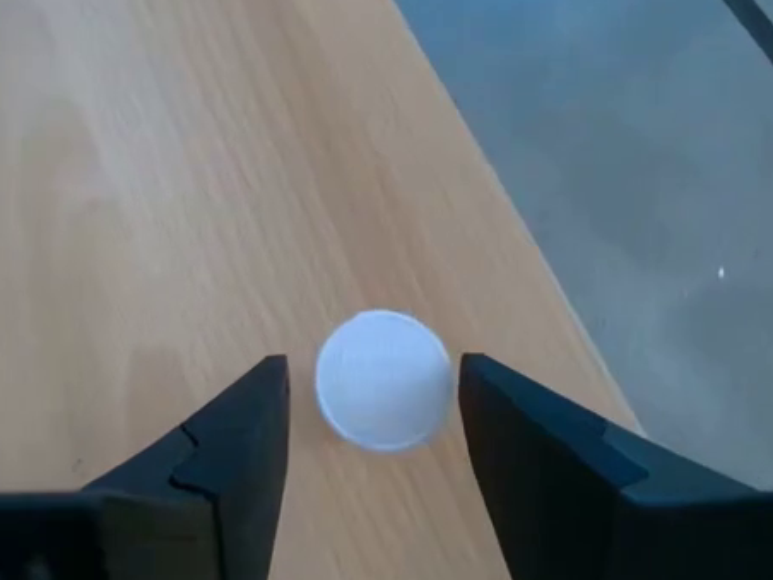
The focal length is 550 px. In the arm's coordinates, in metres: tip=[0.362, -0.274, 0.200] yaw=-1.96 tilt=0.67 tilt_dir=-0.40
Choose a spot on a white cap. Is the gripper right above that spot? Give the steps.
White cap: pixel (382, 378)
Where the gripper would land: (386, 376)
Offset right in the image: about -0.001 m
Offset up in the image: about -0.002 m
Image right, in the arm's axes = (cos(yaw), sin(yaw)) = (cos(-1.96), sin(-1.96)) = (-0.379, -0.925)
Image up, in the arm's axes = (-sin(yaw), cos(yaw)) = (0.925, -0.379)
Move = offset right * image right + offset up * image up = -0.001 * (-0.379, -0.925) + (-0.002) * (0.925, -0.379) = (-0.001, 0.002) m
Target = tip + move = (0.362, -0.274) + (-0.001, 0.002) = (0.361, -0.272) m
Distance to move = sqrt((-0.001)^2 + 0.002^2) = 0.002 m
Lined up (within 0.02 m)? 0.002 < 0.02, so yes
